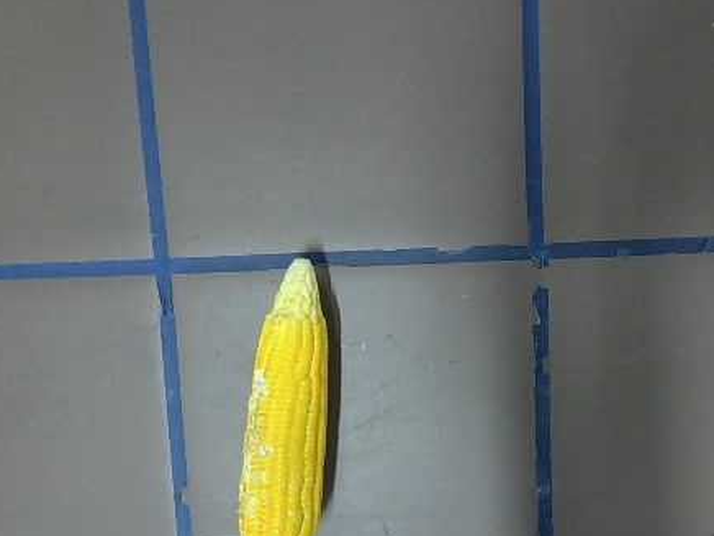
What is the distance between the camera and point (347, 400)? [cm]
In camera coordinates, point (347, 400) has a depth of 49.3 centimetres.
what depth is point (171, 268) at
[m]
Point (171, 268) is at a depth of 0.496 metres.
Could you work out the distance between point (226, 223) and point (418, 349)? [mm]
The distance separating point (226, 223) and point (418, 349) is roughly 145 millimetres.
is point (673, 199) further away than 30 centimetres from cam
yes
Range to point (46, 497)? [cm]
From where the picture was taken, point (46, 497) is about 52.4 centimetres away.
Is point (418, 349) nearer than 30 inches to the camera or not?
yes
